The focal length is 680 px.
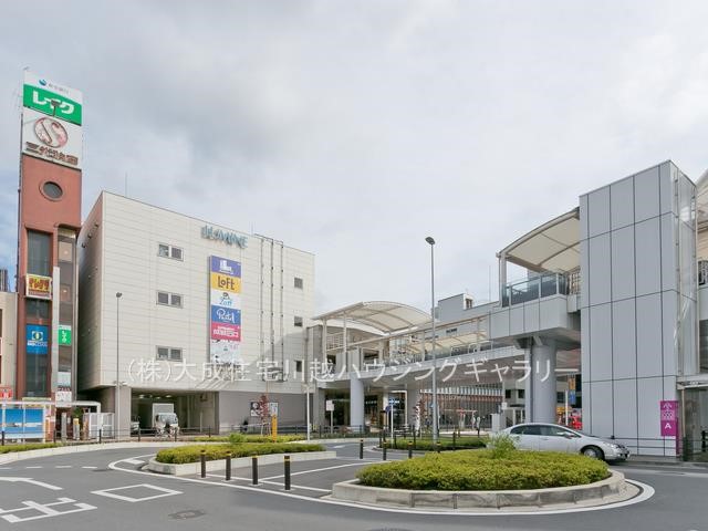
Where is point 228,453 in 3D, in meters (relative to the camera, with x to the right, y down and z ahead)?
(-3.52, 5.26, 19.03)

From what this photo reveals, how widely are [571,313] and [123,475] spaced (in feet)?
62.3

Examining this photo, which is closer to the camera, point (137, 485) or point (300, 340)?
point (137, 485)

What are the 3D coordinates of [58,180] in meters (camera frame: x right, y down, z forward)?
(-21.66, -6.19, 49.66)

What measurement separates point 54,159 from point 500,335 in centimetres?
3584

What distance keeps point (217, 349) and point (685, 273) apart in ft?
130

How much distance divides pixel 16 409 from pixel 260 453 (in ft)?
77.8

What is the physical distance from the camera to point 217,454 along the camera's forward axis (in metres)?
20.9

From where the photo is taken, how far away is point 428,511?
39.2 feet

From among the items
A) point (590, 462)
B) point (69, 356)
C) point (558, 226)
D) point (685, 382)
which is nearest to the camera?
point (590, 462)

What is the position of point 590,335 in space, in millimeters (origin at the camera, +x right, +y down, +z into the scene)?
(9509, 2828, 27312)

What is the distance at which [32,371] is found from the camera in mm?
46781

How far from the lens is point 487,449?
15320 millimetres

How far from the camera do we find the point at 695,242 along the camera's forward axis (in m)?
26.7

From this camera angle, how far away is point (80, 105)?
52406mm

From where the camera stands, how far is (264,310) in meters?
60.7

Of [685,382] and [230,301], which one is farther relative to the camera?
[230,301]

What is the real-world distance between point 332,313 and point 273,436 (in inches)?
1020

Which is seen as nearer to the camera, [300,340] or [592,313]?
[592,313]

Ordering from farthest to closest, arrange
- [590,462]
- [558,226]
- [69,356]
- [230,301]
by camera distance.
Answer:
1. [230,301]
2. [69,356]
3. [558,226]
4. [590,462]

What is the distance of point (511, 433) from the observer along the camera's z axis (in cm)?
2345

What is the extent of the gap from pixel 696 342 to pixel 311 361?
41.5 meters

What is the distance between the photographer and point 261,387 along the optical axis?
59.6 meters
